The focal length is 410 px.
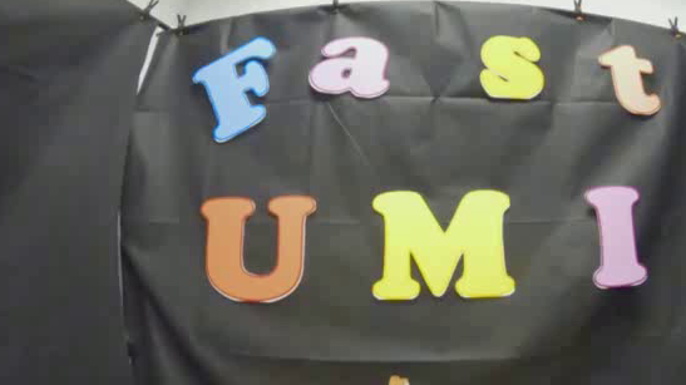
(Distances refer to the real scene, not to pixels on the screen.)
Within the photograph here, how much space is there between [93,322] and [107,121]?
2.191ft

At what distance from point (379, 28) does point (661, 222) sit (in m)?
1.057

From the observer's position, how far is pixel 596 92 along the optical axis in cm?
100.9

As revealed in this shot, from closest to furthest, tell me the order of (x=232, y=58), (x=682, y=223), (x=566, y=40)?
(x=682, y=223) → (x=566, y=40) → (x=232, y=58)

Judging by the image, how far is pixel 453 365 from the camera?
86.6 cm

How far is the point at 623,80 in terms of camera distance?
1001mm

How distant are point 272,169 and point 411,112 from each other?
41.3 centimetres

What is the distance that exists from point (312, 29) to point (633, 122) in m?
1.034

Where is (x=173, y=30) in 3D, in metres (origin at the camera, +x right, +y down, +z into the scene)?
(-0.666, -0.717, 1.358)

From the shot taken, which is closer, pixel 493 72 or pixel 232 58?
pixel 493 72

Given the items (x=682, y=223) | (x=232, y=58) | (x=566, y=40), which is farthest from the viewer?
(x=232, y=58)

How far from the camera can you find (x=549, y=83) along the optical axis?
104.5 centimetres

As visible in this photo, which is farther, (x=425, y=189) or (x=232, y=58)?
(x=232, y=58)

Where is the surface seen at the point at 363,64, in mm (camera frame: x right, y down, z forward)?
(44, -433, 1161)

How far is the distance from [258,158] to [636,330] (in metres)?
1.152

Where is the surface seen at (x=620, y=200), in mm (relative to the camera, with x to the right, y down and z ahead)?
(715, -1, 902)

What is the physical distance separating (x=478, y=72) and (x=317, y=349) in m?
0.961

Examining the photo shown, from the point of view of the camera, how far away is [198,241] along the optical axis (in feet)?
3.638

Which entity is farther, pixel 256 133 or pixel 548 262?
pixel 256 133

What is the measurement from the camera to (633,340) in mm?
794

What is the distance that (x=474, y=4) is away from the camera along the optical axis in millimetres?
1163

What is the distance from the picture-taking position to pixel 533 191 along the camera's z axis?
37.93 inches

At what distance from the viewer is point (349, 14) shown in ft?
4.061
